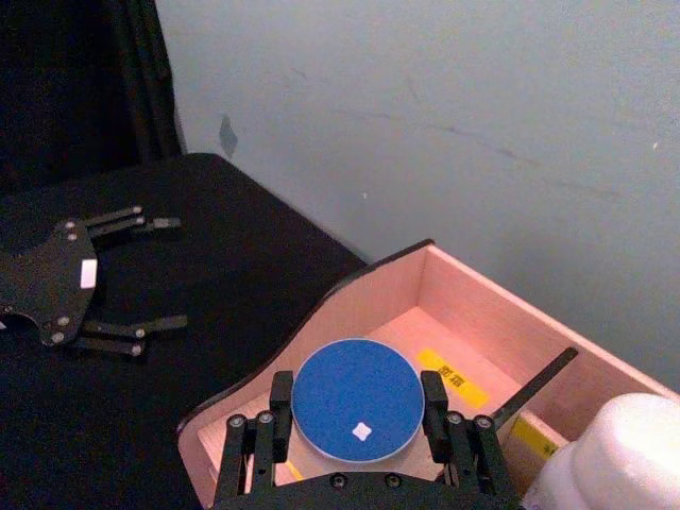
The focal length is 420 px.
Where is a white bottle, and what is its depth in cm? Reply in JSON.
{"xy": [622, 466], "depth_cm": 11.0}
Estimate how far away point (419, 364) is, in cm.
26.7
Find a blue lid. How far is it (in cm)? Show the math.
Pixel: (357, 392)
Opposite edges: (292, 400), (423, 400)
Apparent span = 423 - 292 = 131 px
Physical span ≈ 4.6 cm
Distance from the camera = focal length · physical span / apparent span = 420 · 4.6 / 131 = 14.7 cm
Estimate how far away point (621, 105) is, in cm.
24.3
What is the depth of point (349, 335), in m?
0.27
